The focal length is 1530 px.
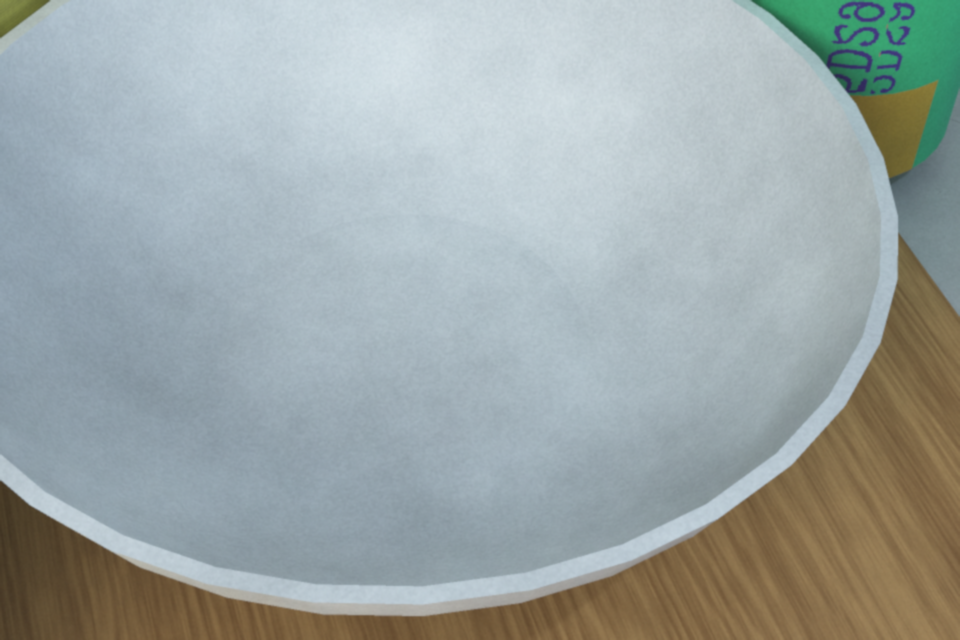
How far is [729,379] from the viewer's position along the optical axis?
11.30 inches

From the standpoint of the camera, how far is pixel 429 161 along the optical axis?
1.125ft

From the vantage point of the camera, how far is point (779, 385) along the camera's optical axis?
0.273 m

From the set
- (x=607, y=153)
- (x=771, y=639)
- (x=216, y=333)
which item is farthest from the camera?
(x=607, y=153)

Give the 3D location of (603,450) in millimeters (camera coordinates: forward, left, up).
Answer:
(291, -24, -25)

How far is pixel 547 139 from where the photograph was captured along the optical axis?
33.9 centimetres

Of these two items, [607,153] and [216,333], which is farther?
[607,153]

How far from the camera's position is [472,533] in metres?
0.277

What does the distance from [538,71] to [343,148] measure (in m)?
0.047

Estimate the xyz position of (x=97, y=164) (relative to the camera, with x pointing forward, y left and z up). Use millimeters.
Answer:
(317, 79, 32)

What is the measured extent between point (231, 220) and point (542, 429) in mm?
86

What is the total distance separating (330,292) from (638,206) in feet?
0.224

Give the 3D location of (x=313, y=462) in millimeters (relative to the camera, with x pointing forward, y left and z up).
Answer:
(290, 32, -27)

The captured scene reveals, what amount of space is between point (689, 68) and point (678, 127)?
1.3 cm

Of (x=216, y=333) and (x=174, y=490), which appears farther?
(x=216, y=333)

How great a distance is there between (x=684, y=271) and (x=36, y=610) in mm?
142

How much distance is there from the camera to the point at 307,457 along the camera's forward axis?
0.291m

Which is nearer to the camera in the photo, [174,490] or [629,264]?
[174,490]

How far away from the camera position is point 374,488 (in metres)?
0.286

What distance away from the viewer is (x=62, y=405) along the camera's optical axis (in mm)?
278

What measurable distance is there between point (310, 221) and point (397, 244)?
0.067 ft

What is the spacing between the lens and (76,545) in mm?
281

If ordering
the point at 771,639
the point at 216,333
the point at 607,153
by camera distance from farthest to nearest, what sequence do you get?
the point at 607,153 → the point at 216,333 → the point at 771,639
